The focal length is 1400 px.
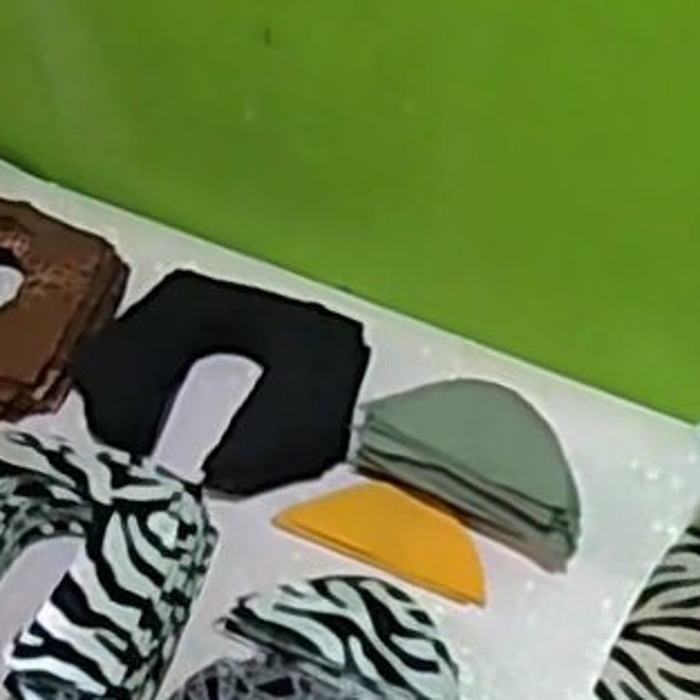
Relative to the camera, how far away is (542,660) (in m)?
0.670

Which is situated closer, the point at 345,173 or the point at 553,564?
the point at 553,564

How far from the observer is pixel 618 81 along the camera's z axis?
65.8cm

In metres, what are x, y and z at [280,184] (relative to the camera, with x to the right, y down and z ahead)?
(-0.042, -0.099, 0.838)

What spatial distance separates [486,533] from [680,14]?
0.888 ft

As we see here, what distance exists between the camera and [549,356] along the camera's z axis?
80.3cm

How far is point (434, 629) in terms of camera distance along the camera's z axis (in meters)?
0.678

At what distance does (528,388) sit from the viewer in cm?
79.2

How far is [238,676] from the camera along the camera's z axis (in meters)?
0.643

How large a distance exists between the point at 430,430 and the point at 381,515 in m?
0.052

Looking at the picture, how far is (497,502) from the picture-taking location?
702 millimetres

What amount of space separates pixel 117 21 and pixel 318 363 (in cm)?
23.7

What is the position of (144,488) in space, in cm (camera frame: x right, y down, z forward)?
(-10.4, 7.0, 70.5)

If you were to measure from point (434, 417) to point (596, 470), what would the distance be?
0.093 meters

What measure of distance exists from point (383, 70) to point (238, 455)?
0.708ft

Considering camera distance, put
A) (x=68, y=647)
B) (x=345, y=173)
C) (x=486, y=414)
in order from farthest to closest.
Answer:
(x=345, y=173) > (x=486, y=414) > (x=68, y=647)

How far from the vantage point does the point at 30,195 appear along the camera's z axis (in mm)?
912

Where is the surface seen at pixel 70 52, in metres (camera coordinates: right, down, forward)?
(-0.172, -0.184, 0.852)

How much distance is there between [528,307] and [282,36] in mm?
202

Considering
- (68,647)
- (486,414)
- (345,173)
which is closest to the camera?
(68,647)

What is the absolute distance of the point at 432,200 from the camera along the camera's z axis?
2.522 feet

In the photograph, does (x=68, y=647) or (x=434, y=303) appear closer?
(x=68, y=647)

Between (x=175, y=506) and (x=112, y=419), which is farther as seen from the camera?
(x=112, y=419)
